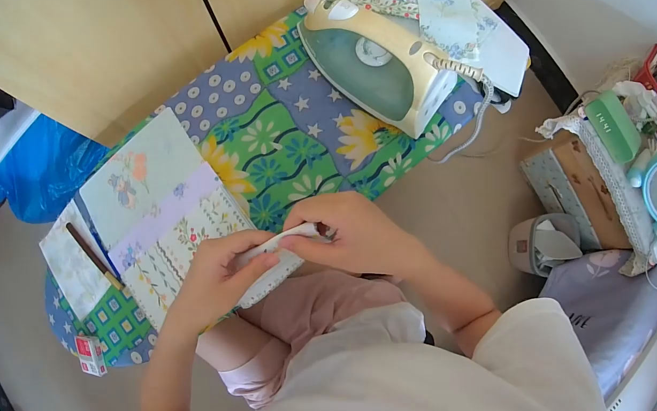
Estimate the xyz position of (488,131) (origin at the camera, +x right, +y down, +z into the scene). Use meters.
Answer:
(0.512, -0.233, 0.952)

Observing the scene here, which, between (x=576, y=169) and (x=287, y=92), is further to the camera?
(x=576, y=169)

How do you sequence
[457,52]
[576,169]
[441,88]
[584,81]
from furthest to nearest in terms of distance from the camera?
[584,81]
[576,169]
[457,52]
[441,88]

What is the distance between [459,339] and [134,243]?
458 mm

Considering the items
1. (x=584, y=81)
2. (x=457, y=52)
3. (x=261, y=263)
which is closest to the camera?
(x=261, y=263)

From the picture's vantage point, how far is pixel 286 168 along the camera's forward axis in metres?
0.420

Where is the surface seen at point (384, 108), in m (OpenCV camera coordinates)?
(0.069, -0.120, 0.390)

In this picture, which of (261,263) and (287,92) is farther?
(287,92)

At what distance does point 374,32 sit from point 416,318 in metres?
0.439

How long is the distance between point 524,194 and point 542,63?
1.567ft

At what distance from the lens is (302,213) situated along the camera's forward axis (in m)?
0.287

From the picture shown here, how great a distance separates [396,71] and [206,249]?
28.4 cm

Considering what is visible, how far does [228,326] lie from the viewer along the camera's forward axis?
20.55 inches

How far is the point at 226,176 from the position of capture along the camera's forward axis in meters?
0.418

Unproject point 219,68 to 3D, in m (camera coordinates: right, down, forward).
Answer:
(-0.165, -0.196, 0.436)

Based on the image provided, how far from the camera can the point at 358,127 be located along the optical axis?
423mm

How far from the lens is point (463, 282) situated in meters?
0.353

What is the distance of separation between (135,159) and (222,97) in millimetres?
159

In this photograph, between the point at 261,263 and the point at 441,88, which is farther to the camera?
the point at 441,88

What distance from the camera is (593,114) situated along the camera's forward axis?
0.488 m

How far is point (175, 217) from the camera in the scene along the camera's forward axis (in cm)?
40.4

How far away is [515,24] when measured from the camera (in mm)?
881

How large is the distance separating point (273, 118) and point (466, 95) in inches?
10.63
